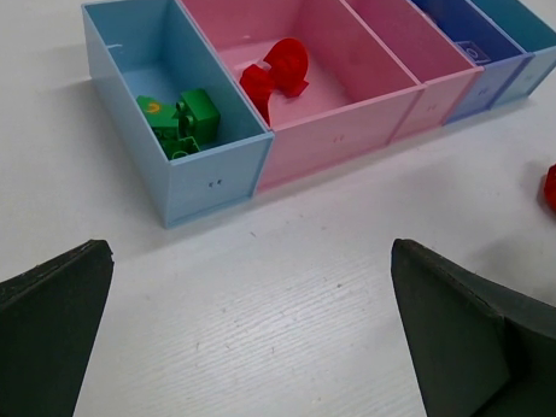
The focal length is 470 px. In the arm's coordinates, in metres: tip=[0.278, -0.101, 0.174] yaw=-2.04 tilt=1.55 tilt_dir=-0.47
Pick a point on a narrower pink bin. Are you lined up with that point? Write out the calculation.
Narrower pink bin: at (438, 64)
Going straight down, the gripper lands at: (200, 395)
Offset right in the image ≈ 0.195 m
Offset up in the image ≈ 0.294 m
Image right, in the arm's axes = (cos(yaw), sin(yaw)) = (cos(-2.04), sin(-2.04)) = (-0.452, -0.892)
Image up, in the arm's axes = (-sin(yaw), cos(yaw)) = (0.892, -0.452)
Move = offset right × image right + offset up × image up = 0.195 × (-0.452, -0.892) + 0.294 × (0.892, -0.452) = (0.174, -0.307) m
Target = tip + move = (0.278, -0.101) + (0.174, -0.307) = (0.452, -0.408) m
Length of the move = √(0.174² + (-0.307)²) = 0.353 m
Lined up (within 0.02 m)? 0.353 ≥ 0.02, so no
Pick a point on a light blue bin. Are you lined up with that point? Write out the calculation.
Light blue bin: at (146, 47)
Going straight down, the gripper lands at: (200, 395)
Offset right in the image ≈ -0.073 m
Offset up in the image ≈ 0.274 m
Image right, in the arm's axes = (cos(yaw), sin(yaw)) = (cos(-2.04), sin(-2.04)) = (-0.452, -0.892)
Image up, in the arm's axes = (-sin(yaw), cos(yaw)) = (0.892, -0.452)
Move = offset right × image right + offset up × image up = -0.073 × (-0.452, -0.892) + 0.274 × (0.892, -0.452) = (0.277, -0.059) m
Target = tip + move = (0.278, -0.101) + (0.277, -0.059) = (0.555, -0.160) m
Length of the move = √(0.277² + (-0.059)²) = 0.283 m
Lined up (within 0.02 m)? 0.283 ≥ 0.02, so no
